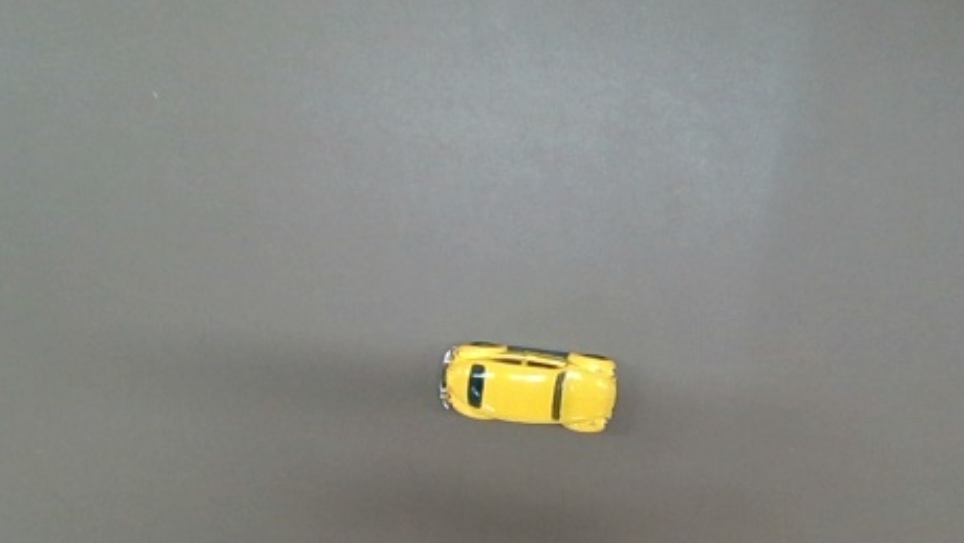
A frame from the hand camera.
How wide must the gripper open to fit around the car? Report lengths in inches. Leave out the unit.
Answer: 1.7
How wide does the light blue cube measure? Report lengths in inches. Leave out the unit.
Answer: no light blue cube in this image
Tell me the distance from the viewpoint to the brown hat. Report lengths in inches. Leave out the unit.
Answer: no brown hat visible
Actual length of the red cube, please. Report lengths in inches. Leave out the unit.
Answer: red cube not found
